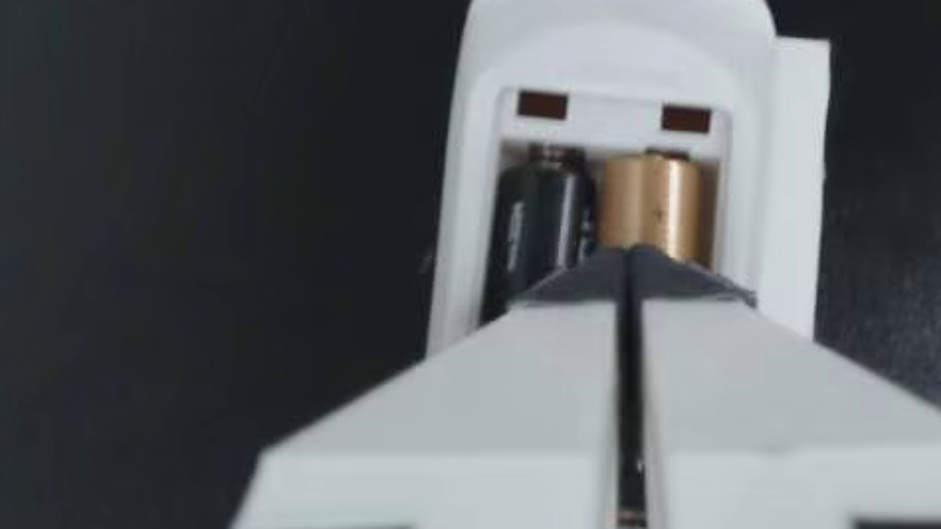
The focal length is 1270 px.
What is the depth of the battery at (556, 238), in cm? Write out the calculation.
Real size ~ 1.4 cm
Endpoints: (491, 230), (594, 243)
Apparent size = sqrt((594 - 491)**2 + (243 - 230)**2) = 104 px
Depth = focal length * real size / apparent size = 1270 * 1.4 / 104 = 17.1 cm
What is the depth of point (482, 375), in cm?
8.2
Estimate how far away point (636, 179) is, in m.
0.174
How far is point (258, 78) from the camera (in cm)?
20.0
